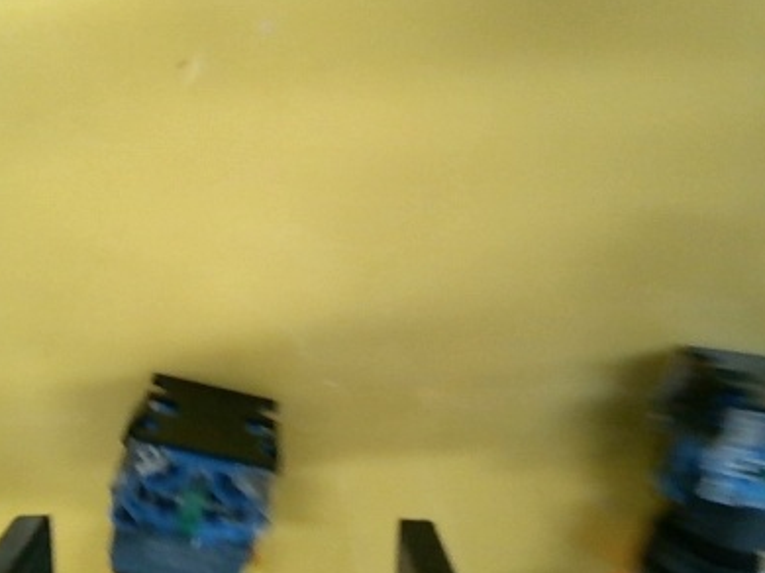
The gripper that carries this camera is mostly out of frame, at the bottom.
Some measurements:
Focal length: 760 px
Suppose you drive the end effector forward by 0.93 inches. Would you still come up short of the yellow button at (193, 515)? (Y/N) N.
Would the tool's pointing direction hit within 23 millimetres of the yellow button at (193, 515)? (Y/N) Y.
